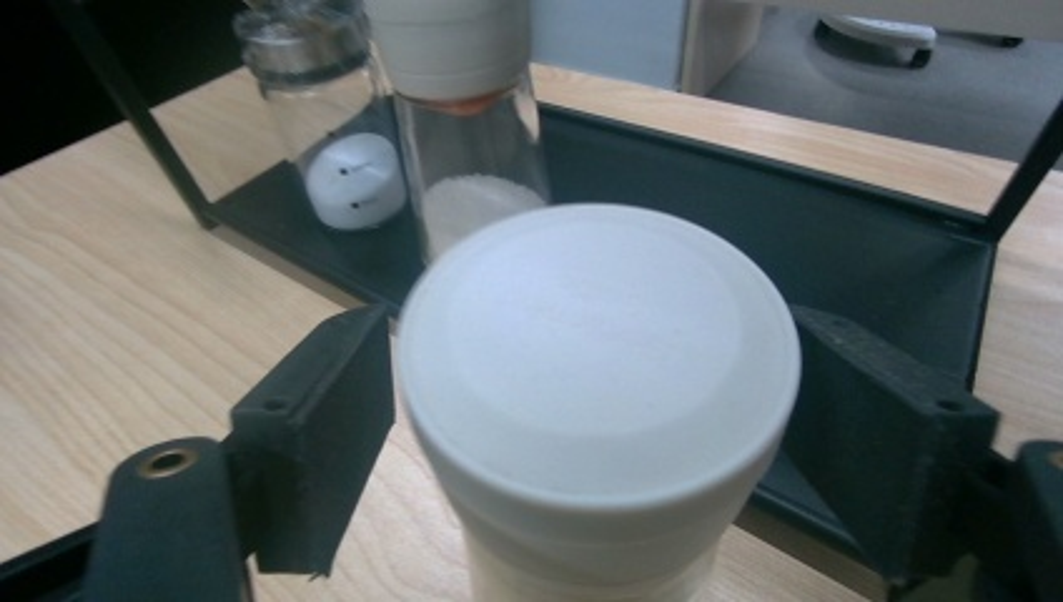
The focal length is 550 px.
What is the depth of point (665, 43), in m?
1.580
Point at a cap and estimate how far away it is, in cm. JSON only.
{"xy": [600, 342], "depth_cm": 7.8}
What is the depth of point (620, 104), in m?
0.414
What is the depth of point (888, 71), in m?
1.788
